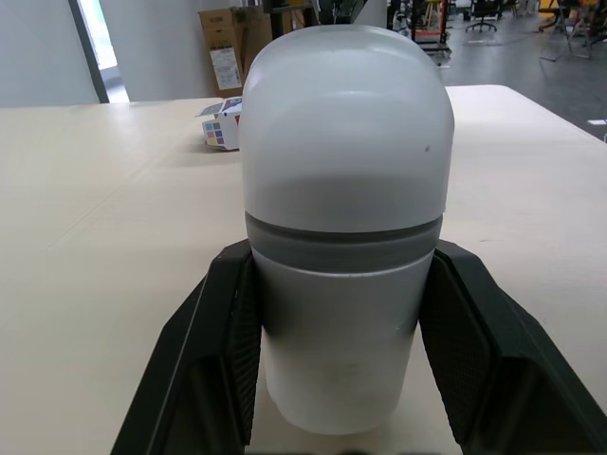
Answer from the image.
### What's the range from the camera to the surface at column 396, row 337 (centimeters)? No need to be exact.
around 8 centimeters

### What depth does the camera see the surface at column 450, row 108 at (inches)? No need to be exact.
around 3 inches

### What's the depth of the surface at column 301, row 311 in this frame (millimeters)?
around 75 millimeters

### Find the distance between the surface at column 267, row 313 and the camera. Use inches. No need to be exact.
around 3 inches

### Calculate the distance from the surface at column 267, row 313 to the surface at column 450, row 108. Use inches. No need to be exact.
around 2 inches

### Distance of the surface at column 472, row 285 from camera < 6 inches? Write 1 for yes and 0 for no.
1

